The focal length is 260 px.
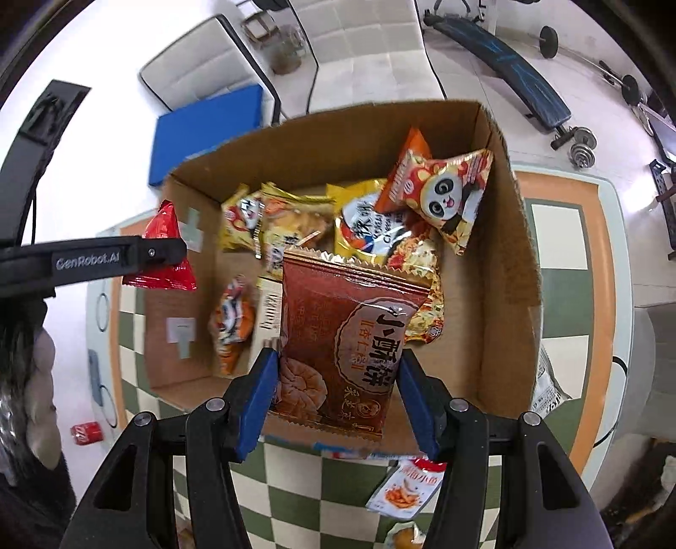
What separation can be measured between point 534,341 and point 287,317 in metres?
0.16

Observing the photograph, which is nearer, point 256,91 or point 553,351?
point 553,351

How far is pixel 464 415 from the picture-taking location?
0.218ft

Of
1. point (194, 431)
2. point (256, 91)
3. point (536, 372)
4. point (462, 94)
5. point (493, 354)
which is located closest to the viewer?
point (194, 431)

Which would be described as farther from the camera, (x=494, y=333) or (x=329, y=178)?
(x=329, y=178)

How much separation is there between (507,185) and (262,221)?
23.9 centimetres

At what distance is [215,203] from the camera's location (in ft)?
1.05

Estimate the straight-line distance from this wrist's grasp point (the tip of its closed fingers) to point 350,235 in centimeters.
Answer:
13.9

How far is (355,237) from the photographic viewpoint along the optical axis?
0.790 ft

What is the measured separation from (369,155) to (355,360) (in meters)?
0.22

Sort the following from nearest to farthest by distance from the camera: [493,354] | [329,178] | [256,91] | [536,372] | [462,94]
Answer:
[536,372], [493,354], [329,178], [256,91], [462,94]

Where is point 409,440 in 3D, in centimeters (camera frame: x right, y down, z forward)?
(4.6, 11.1, 15.2)

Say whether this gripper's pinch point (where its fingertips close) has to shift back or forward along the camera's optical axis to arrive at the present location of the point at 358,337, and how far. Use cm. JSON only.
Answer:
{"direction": "back", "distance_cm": 2.6}

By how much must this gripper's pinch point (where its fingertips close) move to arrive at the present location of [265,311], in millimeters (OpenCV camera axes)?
(-84, -5, 139)

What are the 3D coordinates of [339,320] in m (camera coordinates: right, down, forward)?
(-0.001, 0.015, 0.103)

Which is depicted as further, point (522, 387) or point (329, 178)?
point (329, 178)

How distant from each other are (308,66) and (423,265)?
190.2 cm

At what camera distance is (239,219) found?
0.27m

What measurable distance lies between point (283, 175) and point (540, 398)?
396 millimetres

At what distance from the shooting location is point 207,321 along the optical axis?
30.6 cm

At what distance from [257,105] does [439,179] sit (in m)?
0.75

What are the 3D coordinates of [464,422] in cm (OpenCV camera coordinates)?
(3.6, 4.2, 6.3)

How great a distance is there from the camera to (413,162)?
0.20 m

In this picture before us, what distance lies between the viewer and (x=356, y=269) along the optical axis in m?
0.10

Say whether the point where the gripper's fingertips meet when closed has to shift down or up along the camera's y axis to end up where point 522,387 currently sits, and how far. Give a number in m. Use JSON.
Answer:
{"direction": "down", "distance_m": 0.039}

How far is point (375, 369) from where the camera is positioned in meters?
0.10

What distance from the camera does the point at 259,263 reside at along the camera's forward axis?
0.30 metres
